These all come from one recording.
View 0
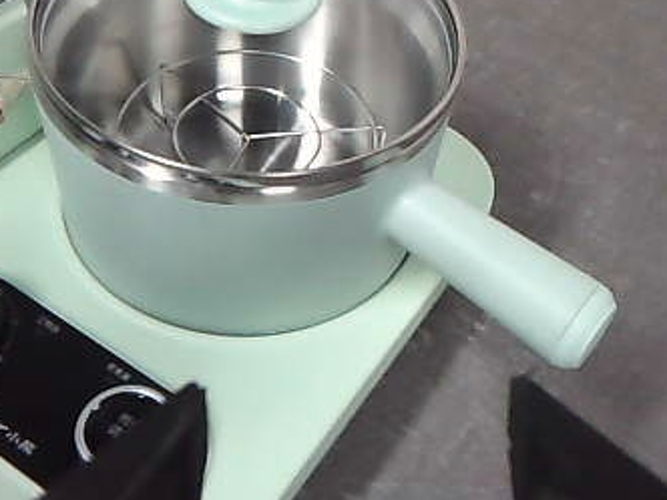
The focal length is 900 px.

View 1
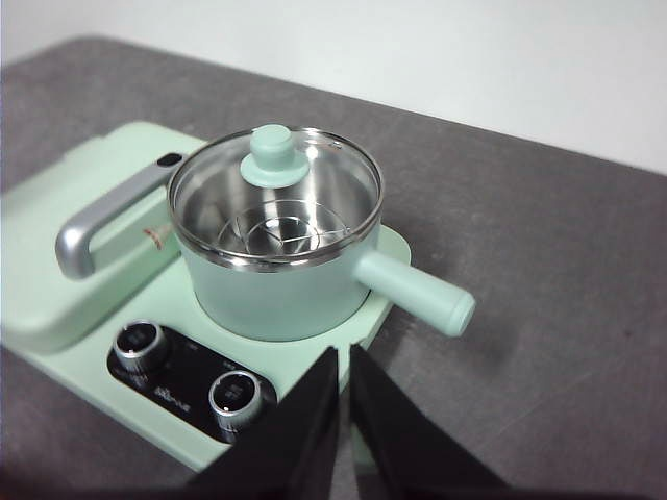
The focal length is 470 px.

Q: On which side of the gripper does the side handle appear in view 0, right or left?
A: right
